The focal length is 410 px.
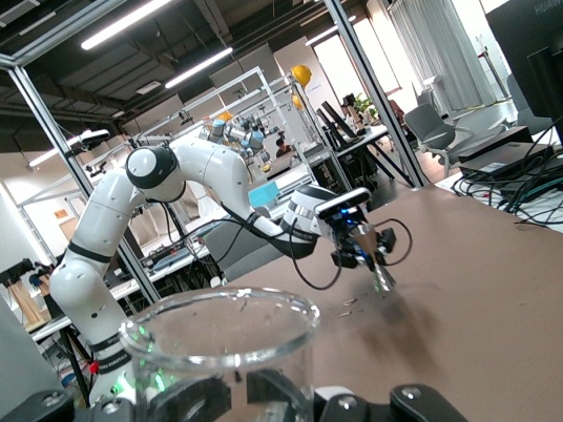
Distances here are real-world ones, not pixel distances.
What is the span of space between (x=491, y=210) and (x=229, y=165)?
0.68 metres

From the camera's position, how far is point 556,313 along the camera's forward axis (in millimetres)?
608

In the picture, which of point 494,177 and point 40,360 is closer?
point 494,177

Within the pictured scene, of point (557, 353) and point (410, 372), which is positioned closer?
point (557, 353)

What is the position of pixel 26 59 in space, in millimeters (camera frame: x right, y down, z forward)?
(-958, -571, 1490)

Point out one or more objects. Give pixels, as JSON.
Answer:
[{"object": "beaker", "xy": [222, 365]}]

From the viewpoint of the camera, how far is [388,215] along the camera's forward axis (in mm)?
1446

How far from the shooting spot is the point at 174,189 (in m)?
1.00

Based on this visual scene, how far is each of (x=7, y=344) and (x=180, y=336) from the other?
75.90 inches

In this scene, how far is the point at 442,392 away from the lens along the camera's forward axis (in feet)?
1.88

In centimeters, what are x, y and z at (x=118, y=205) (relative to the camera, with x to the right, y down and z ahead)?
(-38.7, -1.3, 94.9)

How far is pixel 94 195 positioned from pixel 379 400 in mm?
757

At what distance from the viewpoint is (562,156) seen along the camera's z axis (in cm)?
109.1

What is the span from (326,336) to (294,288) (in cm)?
37.4

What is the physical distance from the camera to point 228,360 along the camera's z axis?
3.92 inches

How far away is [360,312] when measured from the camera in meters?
0.90

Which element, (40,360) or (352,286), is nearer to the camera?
(352,286)

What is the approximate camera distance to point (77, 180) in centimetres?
157.6
